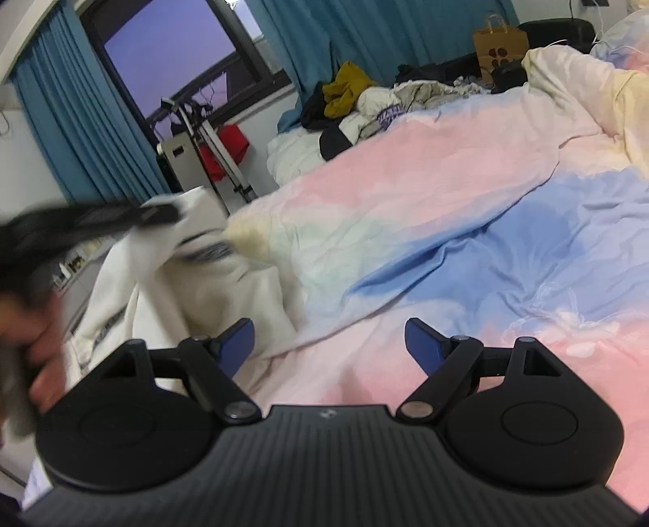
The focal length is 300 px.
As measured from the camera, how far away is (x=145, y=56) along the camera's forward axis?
1397 millimetres

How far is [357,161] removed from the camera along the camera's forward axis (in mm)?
516

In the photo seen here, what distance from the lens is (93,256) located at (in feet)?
4.652

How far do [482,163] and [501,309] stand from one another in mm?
237

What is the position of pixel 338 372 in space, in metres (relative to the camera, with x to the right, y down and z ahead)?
(0.006, 0.091, 0.231)

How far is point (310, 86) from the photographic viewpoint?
1.307 meters

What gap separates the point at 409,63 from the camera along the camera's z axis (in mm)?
1279

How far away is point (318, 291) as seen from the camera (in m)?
0.336

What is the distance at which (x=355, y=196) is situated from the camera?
459 millimetres

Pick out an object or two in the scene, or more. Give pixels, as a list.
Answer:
- sweatshirt (211,283)

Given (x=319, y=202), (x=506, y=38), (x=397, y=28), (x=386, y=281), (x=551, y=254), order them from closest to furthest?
1. (x=551, y=254)
2. (x=386, y=281)
3. (x=319, y=202)
4. (x=506, y=38)
5. (x=397, y=28)

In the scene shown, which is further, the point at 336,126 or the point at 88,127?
the point at 88,127

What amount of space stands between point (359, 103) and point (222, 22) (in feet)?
3.820

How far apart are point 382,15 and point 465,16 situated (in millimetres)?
446

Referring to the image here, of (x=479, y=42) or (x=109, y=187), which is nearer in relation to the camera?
(x=479, y=42)

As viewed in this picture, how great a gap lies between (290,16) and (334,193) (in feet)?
4.223

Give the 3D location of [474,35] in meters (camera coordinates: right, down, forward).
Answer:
(0.647, -1.016, 0.969)

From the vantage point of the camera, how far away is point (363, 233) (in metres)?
0.378
